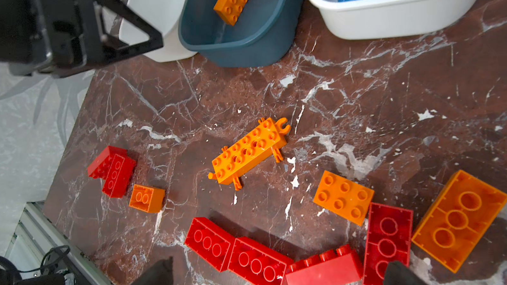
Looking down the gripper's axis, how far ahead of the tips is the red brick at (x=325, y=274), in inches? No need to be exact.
approx. 2in

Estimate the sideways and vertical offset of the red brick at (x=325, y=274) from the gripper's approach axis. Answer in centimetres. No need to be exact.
right 4cm and down 9cm

